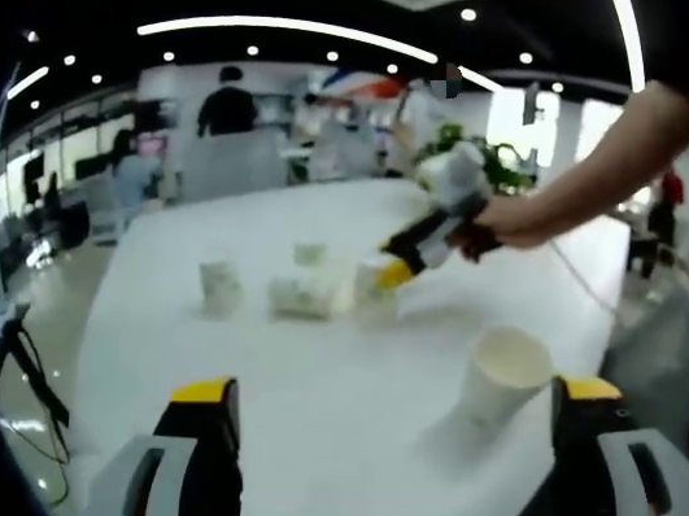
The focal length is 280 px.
the surface at (450, 244) distance to camera ... 11.8 inches
the surface at (280, 248) distance to camera ... 23.2 inches
the surface at (523, 425) distance to camera ... 7.8 inches
the surface at (535, 117) distance to camera ... 60.7 inches
the surface at (168, 221) distance to camera ... 31.1 inches
